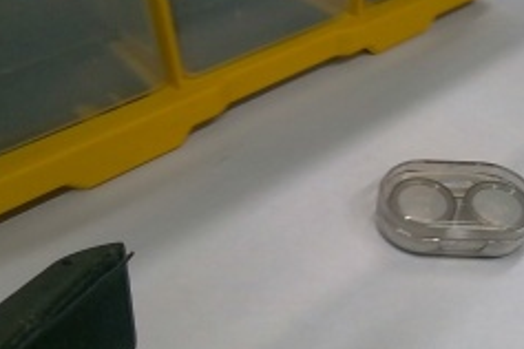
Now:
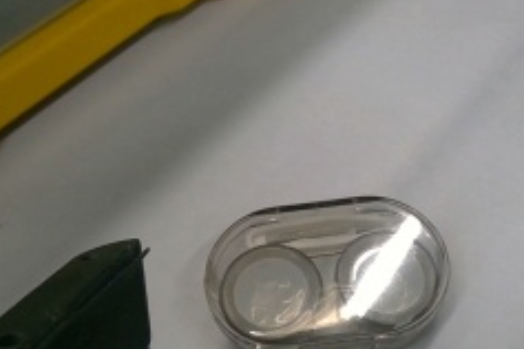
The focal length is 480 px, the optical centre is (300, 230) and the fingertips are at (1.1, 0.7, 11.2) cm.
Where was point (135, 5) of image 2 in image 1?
[326, 45]
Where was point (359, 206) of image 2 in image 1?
[480, 167]
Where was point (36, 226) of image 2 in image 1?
[251, 161]
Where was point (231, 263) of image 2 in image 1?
[396, 185]
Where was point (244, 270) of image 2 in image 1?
[404, 190]
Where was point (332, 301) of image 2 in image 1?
[461, 213]
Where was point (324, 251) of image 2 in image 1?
[456, 187]
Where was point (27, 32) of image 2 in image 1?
[262, 47]
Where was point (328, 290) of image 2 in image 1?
[458, 207]
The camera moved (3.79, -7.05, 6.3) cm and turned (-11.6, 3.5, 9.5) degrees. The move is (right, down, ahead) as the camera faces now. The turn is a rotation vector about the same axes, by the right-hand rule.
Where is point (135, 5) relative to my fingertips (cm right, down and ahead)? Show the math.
Same point in image 1: (326, 45)
Lens distortion: small
Without the rotation = (326, 45) rotated by (11.6, -3.5, -9.5) degrees = (255, -77)
Parallax in x = 255 - 135 = 120 px
Pixels from centre = 255 - 300 = -45 px
Depth = (focal length * move right - pixels from centre * move ahead) / parallax = (480 * 3.79 - (-45) * 6.3) / 120 = (1819.2 - (-283.5)) / 120 = 2102.7 / 120 = 17.5 cm
Right of the camera = (x - centre x) * depth / focal length = (135 - 300) * 17.5 / 480 = -6.0 cm
Down from the camera = (y - centre y) * depth / focal length = (5 - 230) * 17.5 / 480 = -8.2 cm
Offset = (right, down, depth) - fingertips = (-6.0, -8.2, 17.5) - (1.1, 0.7, 11.2) = (-7.1, -8.9, 6.3) cm
Would closing now pinch that exact spot? no
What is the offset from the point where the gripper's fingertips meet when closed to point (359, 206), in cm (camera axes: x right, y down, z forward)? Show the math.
Same point in image 1: (480, 167)
Lens distortion: small
Without the rotation = (480, 167) rotated by (11.6, -3.5, -9.5) degrees = (435, 39)
Parallax in y = 39 - 206 = -167 px
Pixels from centre = 39 - 230 = -191 px
Depth = (focal length * move down - pixels from centre * move ahead) / parallax = (480 * (-7.05) - (-191) * 6.3) / (-167) = (-3384 - (-1203.3)) / (-167) = -2180.7 / (-167) = 13.1 cm
Right of the camera = (x - centre x) * depth / focal length = (359 - 300) * 13.1 / 480 = 1.6 cm
Down from the camera = (y - centre y) * depth / focal length = (206 - 230) * 13.1 / 480 = -0.7 cm
Offset = (right, down, depth) - fingertips = (1.6, -0.7, 13.1) - (1.1, 0.7, 11.2) = (0.5, -1.4, 1.9) cm
Would closing now pinch that exact spot? no
